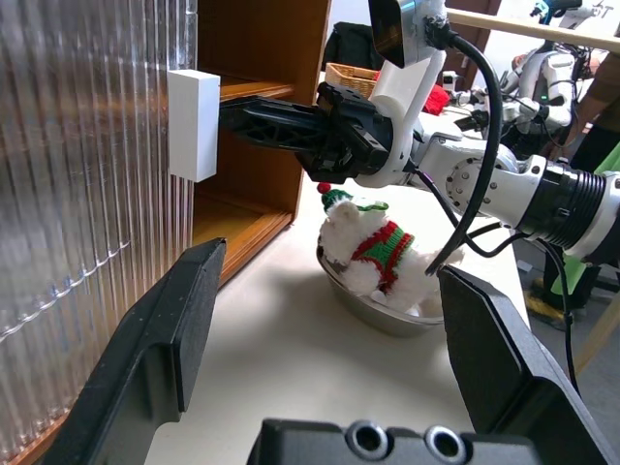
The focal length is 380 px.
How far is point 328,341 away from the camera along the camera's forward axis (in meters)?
0.338

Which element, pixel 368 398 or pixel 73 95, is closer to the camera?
pixel 73 95

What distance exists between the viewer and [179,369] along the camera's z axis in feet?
0.223

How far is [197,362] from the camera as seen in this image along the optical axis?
0.080 metres

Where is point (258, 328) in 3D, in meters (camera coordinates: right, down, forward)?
(-0.045, 0.084, 0.338)

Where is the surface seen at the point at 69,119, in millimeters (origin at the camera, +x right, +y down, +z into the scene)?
(-99, -47, 155)

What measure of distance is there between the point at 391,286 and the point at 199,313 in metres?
0.294

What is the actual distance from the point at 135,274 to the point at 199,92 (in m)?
0.111

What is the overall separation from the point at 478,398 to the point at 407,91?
0.749ft

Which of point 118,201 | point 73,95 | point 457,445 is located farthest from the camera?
point 118,201

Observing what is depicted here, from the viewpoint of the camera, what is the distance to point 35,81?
13.8 centimetres

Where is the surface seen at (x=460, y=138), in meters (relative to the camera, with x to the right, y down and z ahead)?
(0.120, -0.077, 0.302)

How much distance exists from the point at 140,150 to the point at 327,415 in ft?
0.706

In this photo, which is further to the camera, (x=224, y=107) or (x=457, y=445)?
(x=224, y=107)

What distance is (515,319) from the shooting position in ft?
0.259

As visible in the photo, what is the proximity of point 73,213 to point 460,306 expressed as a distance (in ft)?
0.542

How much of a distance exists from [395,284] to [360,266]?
0.122ft

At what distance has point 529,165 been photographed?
0.284m

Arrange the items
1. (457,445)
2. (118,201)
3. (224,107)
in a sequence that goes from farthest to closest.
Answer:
(224,107) > (118,201) > (457,445)

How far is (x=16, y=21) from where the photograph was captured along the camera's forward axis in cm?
12.9

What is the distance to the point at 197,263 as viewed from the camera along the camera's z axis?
0.279 feet

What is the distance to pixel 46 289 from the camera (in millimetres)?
169
